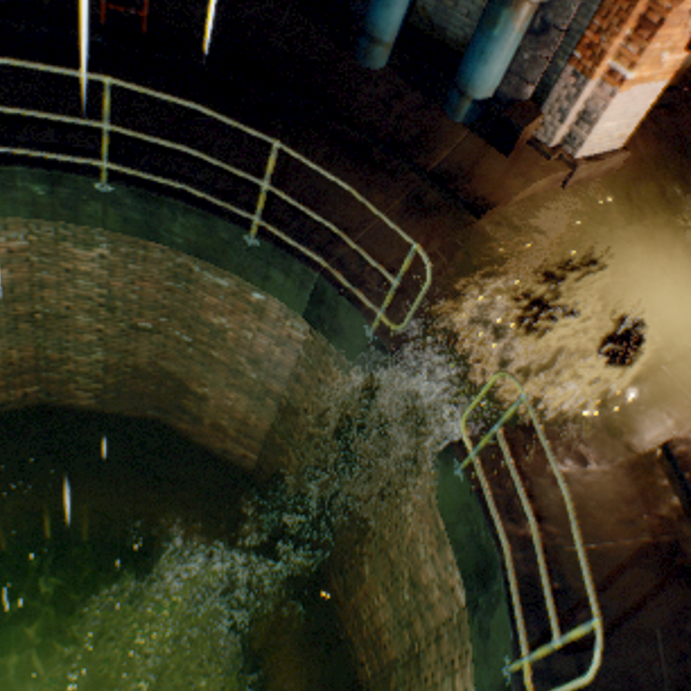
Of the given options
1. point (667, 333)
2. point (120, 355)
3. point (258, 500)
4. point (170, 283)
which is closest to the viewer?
point (667, 333)

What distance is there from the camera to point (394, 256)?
7.09 metres

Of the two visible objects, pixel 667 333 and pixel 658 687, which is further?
pixel 667 333

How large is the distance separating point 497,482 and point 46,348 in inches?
246

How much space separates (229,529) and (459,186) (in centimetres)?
772

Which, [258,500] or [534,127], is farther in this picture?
[258,500]

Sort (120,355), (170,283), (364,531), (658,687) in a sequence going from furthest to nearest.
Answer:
(120,355)
(364,531)
(170,283)
(658,687)

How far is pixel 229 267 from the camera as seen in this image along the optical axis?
7308 mm

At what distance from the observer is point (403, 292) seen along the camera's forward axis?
22.7 ft

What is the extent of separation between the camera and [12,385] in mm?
10173

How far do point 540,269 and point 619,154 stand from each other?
2.03 meters

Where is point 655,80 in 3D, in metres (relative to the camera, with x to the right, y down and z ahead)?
(3.49, -2.98, 7.45)

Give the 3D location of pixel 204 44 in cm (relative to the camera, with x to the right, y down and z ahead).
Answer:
(-159, -344, 790)

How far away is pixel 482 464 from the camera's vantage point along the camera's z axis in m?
6.18

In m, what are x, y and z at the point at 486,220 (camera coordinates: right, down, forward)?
(1.56, -1.40, 7.72)

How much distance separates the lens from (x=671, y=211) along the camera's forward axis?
29.6ft

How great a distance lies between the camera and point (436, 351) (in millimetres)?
7110

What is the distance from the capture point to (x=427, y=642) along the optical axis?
7.86 m

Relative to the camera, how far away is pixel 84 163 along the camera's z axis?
6.74m

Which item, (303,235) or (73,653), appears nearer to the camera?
(303,235)

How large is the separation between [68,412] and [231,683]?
6.81 metres

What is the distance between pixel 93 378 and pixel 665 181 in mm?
8080

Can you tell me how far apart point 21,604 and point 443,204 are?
38.8ft
